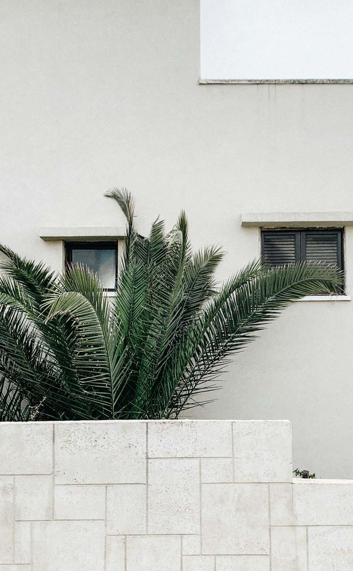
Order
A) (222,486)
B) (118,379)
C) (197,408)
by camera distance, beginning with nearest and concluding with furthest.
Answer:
(222,486) → (118,379) → (197,408)

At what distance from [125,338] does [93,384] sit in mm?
567

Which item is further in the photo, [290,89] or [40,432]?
[290,89]

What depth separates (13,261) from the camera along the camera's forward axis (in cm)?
569

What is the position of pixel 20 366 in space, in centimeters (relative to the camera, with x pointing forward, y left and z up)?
(552, 157, -82)

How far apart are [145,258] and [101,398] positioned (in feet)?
6.10

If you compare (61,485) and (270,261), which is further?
(270,261)

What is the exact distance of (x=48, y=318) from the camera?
383 centimetres

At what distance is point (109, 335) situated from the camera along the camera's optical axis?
4683mm

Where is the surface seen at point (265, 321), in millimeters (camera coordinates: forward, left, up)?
(6086, -1009, -409)

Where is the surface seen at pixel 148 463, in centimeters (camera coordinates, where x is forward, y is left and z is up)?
(375, 19, -124)

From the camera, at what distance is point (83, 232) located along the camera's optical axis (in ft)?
20.7

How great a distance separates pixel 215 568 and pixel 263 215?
3.82 meters

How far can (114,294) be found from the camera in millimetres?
6277

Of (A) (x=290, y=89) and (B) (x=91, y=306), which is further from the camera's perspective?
(A) (x=290, y=89)

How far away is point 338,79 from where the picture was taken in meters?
6.46

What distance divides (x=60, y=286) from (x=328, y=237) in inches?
126

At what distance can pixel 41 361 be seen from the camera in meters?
5.66

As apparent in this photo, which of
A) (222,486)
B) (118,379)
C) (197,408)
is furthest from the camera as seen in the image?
(197,408)

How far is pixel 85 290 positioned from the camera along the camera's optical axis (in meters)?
4.37

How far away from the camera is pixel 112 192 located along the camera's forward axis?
641 cm

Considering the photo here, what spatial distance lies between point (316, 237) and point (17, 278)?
3425 millimetres

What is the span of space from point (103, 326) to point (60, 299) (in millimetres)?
544
